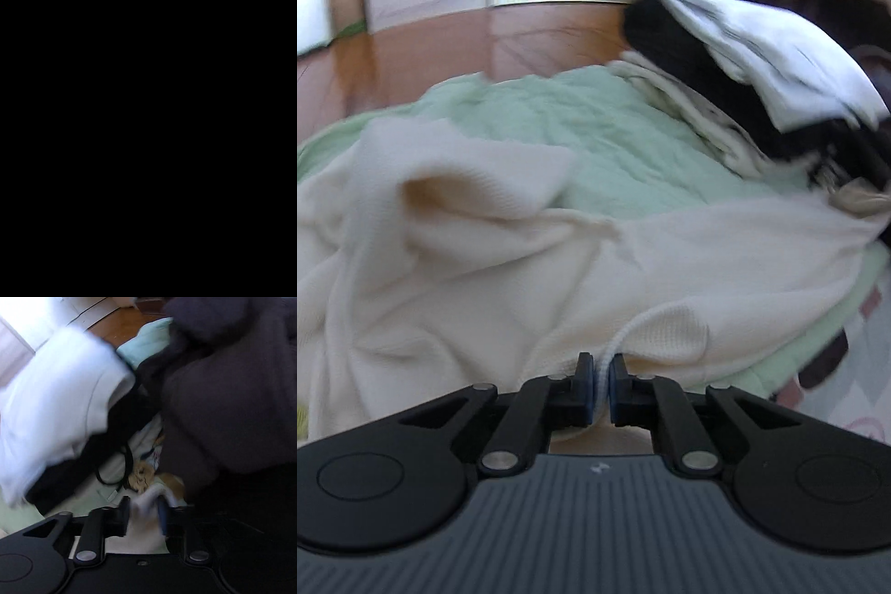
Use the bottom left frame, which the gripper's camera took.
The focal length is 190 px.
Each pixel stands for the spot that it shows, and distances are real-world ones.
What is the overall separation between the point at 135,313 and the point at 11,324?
2.747ft

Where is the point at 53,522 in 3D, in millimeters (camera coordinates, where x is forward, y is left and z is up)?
(78, 45, -36)

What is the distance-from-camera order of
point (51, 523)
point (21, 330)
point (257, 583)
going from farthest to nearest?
point (21, 330) > point (51, 523) > point (257, 583)

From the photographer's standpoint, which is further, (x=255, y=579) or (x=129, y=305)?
(x=129, y=305)

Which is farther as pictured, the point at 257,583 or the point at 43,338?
the point at 43,338

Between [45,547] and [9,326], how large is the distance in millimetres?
1445

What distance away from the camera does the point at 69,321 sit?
40.93 inches

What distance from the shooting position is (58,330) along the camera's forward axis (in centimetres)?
103.6

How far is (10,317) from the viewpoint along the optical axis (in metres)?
0.794

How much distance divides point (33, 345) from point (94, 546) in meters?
1.425

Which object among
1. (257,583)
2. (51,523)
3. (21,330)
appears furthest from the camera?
(21,330)

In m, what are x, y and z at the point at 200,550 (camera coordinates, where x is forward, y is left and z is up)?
(0.057, -0.018, -0.036)

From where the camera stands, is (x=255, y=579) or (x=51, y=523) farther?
(x=51, y=523)

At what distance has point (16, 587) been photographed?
32mm

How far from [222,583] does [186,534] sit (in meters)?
0.028

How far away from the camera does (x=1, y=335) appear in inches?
32.43

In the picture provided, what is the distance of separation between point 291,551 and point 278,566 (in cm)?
1.2

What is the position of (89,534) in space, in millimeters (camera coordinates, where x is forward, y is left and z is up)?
(68, 24, -36)

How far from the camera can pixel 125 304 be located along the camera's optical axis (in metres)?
1.046

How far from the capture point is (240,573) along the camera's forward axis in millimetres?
43

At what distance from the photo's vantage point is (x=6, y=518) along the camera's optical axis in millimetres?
393

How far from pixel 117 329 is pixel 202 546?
104.6 centimetres

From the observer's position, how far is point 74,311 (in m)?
1.007
